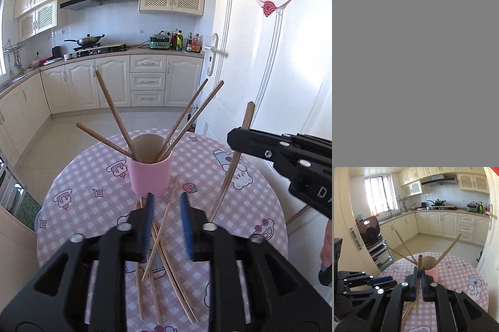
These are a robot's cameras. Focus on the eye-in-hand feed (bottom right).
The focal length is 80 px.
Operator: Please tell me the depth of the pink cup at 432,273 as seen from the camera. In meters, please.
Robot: roughly 0.268 m
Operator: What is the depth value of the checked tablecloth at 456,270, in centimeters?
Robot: roughly 34.3 cm
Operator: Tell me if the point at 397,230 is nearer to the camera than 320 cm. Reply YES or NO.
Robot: YES
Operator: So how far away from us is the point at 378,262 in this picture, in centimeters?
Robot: roughly 95.4 cm
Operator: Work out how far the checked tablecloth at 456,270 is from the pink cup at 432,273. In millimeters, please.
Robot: roughly 164 mm
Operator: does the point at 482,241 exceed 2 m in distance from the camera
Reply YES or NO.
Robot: NO
